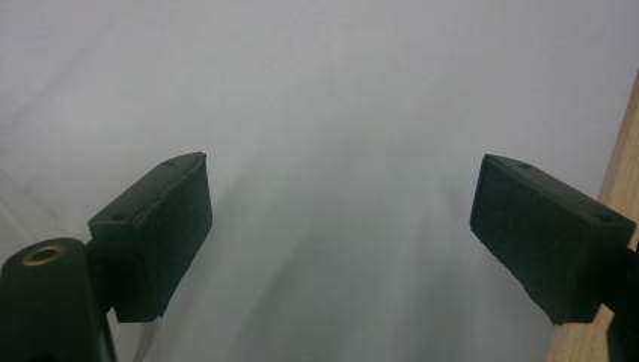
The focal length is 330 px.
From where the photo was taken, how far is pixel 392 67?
0.160 metres

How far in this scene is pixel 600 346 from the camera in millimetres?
85

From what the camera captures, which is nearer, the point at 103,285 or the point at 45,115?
the point at 103,285

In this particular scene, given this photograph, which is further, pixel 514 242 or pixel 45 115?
pixel 45 115

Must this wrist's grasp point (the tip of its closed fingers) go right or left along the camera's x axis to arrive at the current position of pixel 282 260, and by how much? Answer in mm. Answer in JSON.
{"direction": "left", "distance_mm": 24}

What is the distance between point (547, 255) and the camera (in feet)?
0.241

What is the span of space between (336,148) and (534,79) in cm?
9.3

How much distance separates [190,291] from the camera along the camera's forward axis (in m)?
0.123

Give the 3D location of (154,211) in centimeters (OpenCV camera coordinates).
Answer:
(-3.6, 0.7, 7.1)

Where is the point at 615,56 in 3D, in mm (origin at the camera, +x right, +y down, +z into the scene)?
(131, -55, 143)

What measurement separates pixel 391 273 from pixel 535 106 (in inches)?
3.75

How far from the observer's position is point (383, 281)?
0.114 m

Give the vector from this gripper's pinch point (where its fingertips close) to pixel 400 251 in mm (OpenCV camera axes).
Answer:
(19, 19, 5)

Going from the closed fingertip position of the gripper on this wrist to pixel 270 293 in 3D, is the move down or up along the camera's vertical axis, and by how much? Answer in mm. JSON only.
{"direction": "down", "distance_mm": 34}

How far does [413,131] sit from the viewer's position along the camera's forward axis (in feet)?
0.460

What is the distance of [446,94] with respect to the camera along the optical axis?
147 millimetres

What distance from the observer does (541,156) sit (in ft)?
0.415

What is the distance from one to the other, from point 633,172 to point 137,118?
0.218 m

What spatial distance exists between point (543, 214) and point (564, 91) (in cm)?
9.6

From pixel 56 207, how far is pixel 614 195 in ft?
0.758

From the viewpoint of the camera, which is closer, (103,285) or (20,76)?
(103,285)

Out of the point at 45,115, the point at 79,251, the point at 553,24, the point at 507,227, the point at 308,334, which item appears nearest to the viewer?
the point at 79,251

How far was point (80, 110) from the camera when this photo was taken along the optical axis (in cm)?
18.1

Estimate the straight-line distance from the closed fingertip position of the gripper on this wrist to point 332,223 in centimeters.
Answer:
1.8

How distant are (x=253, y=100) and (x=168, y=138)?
0.046 m

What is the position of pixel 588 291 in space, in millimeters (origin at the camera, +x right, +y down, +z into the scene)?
(57, 23, 68)

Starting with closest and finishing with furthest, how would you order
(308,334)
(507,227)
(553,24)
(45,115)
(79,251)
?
(79,251)
(507,227)
(308,334)
(553,24)
(45,115)
